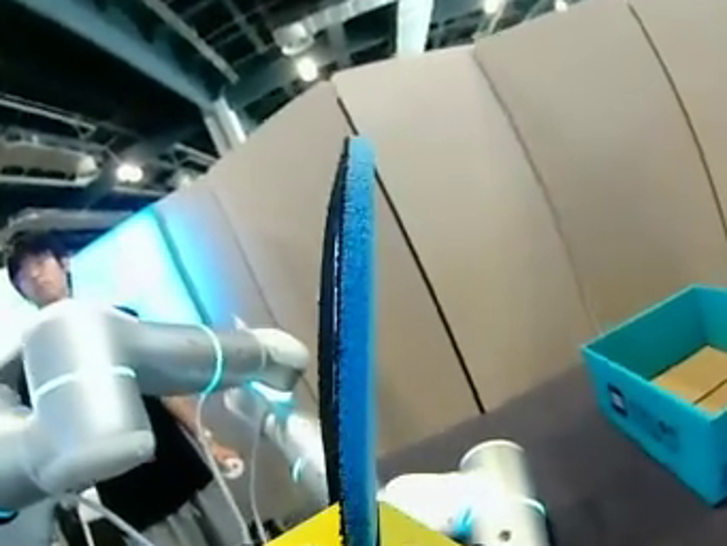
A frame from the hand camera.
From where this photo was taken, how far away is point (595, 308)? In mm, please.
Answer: 1925
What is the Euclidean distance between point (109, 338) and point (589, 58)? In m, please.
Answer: 2.048
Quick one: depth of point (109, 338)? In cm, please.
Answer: 41.2
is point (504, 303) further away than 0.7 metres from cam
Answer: Yes
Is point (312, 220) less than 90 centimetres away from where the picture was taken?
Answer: No
